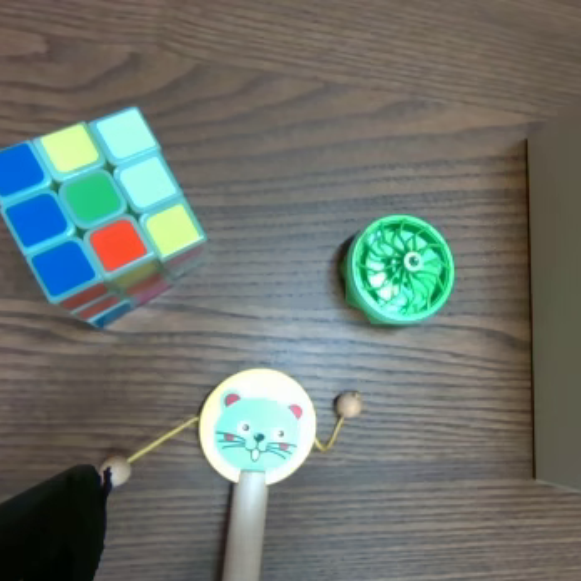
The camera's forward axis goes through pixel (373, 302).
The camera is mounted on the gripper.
Roughly where is the green wheel relative to the camera, in centimetres? Use x right, y down, z forward for the axes and give x, y, z.

(1.2, -1.6, 25.3)

